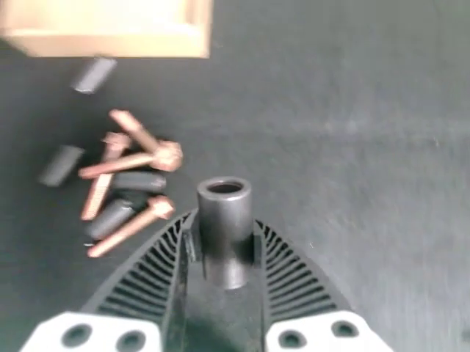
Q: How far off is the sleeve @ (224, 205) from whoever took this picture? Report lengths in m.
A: 0.116
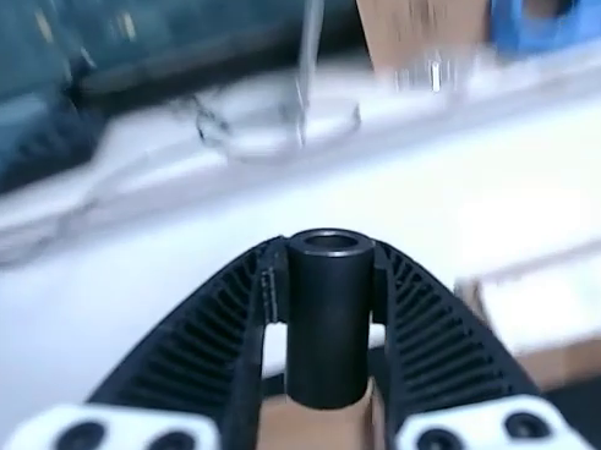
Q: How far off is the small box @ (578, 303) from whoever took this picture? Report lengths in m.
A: 0.532
